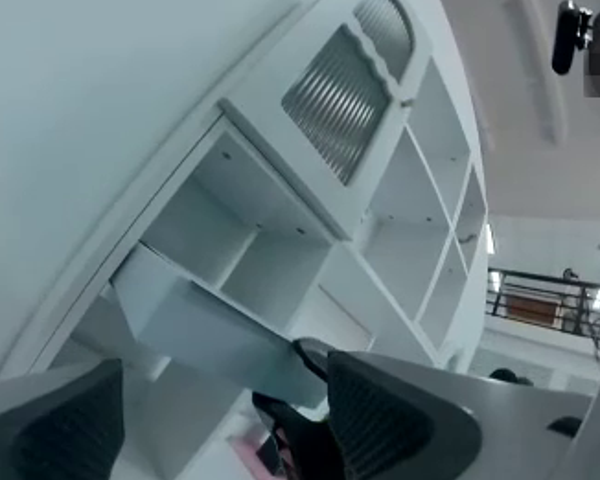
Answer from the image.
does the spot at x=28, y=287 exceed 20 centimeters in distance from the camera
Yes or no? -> yes
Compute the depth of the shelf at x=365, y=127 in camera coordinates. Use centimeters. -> 50.0 centimeters
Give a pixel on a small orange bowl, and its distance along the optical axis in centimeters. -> can't see any small orange bowl
